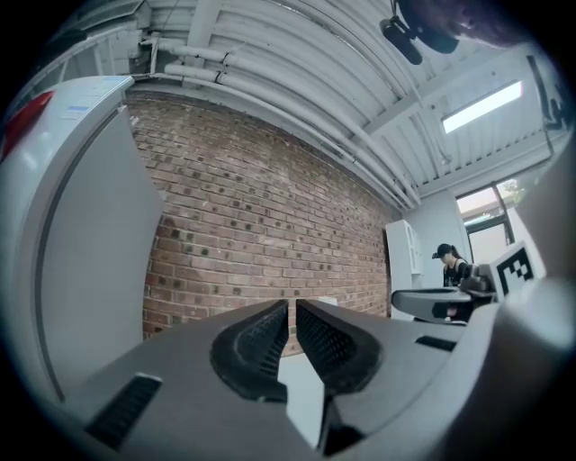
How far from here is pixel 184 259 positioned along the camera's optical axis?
21.52 inches

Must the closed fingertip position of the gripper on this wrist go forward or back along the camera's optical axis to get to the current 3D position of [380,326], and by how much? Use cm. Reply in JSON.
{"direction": "back", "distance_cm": 5.6}

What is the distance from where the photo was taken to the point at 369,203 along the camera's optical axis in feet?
5.304

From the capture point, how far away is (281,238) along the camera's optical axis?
0.842 meters

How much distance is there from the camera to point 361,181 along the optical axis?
167.3cm

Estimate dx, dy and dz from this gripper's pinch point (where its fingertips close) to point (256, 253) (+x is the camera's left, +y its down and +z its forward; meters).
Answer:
(0.192, 0.070, 0.631)

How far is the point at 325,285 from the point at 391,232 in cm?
124.4

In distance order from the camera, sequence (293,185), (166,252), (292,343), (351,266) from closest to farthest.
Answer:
1. (166,252)
2. (292,343)
3. (293,185)
4. (351,266)

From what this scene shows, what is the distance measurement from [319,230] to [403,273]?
122.0 cm

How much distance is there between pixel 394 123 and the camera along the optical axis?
101.6 centimetres

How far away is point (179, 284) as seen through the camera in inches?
20.03

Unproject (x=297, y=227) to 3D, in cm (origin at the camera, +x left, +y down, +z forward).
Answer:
(-5.1, -2.8, 92.5)

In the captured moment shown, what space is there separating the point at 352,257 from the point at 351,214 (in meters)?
0.434

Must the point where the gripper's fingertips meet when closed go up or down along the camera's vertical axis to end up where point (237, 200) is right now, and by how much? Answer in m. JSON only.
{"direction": "up", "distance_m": 0.235}

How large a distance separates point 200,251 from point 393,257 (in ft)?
6.249

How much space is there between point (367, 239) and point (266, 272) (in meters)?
1.178

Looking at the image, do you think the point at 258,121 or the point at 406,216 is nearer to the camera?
the point at 258,121

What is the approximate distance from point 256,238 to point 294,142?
0.998 meters

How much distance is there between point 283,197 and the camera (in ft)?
3.047

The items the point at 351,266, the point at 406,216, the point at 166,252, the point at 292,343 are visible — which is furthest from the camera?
the point at 406,216

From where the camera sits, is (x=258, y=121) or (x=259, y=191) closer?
(x=259, y=191)

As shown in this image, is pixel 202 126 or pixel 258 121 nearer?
pixel 202 126

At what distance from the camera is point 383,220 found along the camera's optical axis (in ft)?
5.781

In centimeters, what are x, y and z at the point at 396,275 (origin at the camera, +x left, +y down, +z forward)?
(-125.9, 52.9, 133.1)

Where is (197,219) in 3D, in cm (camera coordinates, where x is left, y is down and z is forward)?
(47.5, -6.3, 62.1)

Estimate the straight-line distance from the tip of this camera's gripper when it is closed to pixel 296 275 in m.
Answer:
0.757

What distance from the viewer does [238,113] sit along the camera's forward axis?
914mm
